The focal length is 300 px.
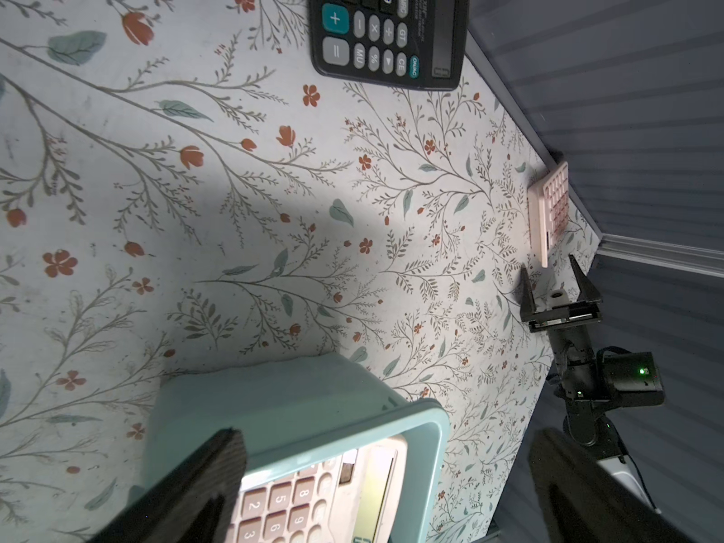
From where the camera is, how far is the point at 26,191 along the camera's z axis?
0.649 feet

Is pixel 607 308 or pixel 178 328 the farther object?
pixel 607 308

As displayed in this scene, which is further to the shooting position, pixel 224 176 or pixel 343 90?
pixel 343 90

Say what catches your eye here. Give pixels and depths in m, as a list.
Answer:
- black calculator [387,42]: 0.269 m

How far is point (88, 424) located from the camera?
9.53 inches

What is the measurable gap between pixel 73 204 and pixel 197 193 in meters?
0.070

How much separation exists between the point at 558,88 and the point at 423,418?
420 millimetres

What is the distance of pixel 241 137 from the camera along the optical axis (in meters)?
0.248

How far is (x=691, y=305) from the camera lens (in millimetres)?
583

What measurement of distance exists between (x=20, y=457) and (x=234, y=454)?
0.806ft

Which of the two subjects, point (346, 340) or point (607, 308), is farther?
point (607, 308)

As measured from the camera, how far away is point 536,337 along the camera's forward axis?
0.599 m

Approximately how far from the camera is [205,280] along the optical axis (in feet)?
0.852

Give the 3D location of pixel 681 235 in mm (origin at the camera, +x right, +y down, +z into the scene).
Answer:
(631, -67, 557)

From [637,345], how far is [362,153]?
0.738 meters

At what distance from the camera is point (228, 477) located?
0.297 feet

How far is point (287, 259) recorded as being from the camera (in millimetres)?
291

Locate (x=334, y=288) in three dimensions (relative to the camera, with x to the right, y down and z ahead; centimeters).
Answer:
(-2.8, 1.7, 32.6)
